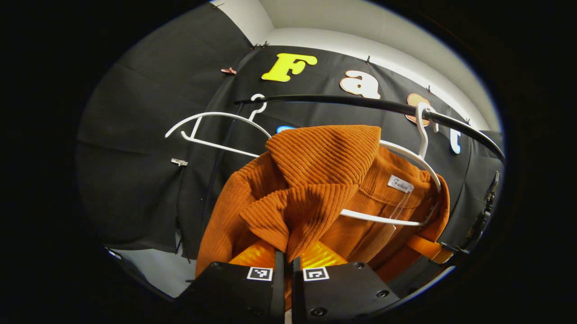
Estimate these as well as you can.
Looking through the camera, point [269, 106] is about 69cm away.
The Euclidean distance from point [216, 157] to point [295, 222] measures 79cm.
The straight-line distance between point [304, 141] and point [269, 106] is 67cm.
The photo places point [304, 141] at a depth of 11cm.
